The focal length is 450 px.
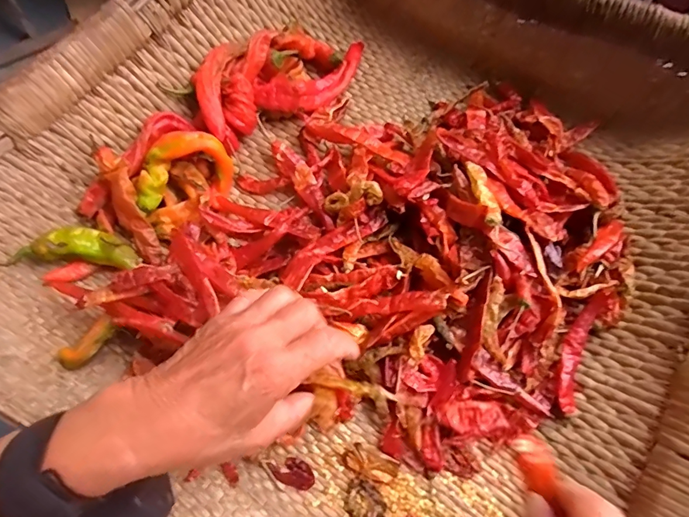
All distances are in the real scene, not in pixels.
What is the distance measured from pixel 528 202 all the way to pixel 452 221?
2.57 inches

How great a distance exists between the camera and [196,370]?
0.800ft

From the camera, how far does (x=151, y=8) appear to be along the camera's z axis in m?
0.408

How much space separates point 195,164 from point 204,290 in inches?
6.12

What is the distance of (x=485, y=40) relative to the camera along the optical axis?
497 millimetres

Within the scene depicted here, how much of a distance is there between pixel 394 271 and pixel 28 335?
0.988ft

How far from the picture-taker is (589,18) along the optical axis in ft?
1.379

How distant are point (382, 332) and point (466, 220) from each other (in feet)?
0.400

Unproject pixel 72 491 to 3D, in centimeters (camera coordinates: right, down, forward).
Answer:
(-13.5, 11.6, 22.3)

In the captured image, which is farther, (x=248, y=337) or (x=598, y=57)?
(x=598, y=57)

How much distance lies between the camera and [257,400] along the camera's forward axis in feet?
0.798

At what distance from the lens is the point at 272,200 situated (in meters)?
0.447

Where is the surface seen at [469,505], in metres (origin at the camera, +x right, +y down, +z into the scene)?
(0.096, 0.188, 0.340)

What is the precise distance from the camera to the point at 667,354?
0.341m

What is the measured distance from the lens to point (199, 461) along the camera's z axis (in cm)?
23.6

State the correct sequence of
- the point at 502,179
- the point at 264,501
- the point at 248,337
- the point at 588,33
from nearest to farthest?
the point at 248,337
the point at 264,501
the point at 502,179
the point at 588,33

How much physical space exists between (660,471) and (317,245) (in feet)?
0.969

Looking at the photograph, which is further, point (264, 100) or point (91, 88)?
point (264, 100)

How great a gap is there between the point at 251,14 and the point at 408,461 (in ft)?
1.531

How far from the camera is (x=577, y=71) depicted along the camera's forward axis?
467mm

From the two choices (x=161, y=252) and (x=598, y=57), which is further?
(x=598, y=57)

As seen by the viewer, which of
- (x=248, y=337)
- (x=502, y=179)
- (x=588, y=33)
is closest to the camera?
(x=248, y=337)

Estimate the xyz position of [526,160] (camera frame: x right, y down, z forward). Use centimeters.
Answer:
(17.0, -9.1, 41.7)
